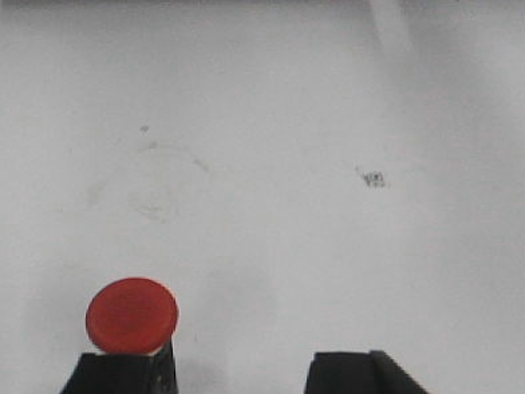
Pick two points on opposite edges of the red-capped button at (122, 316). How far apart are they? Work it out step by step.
Actual size: about 3.8 cm
Endpoints: (86, 316), (178, 316)
Apparent size = 178 - 86 = 92 px
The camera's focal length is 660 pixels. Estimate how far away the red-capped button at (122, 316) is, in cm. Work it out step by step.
Depth = focal length * actual size / apparent size = 660 * 3.8 / 92 = 27.3 cm
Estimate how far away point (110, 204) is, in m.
0.415
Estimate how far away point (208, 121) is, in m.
0.468
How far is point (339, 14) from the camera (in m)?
0.557
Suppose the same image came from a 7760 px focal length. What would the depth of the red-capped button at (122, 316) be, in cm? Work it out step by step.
Depth = focal length * actual size / apparent size = 7760 * 3.8 / 92 = 320.5 cm
